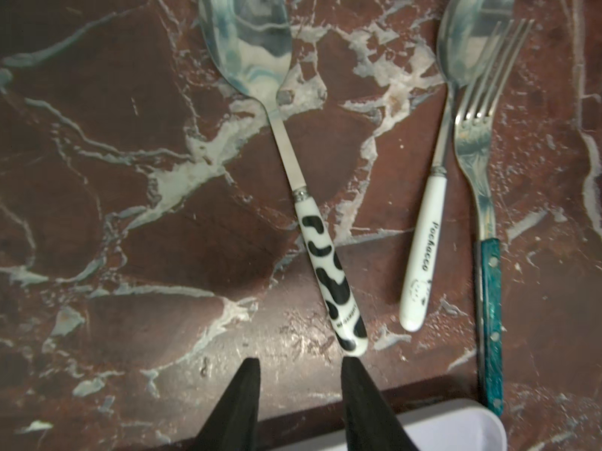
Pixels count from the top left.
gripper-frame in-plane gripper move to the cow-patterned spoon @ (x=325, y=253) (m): right by 0.01 / up by 0.02
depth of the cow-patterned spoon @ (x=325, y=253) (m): 0.12
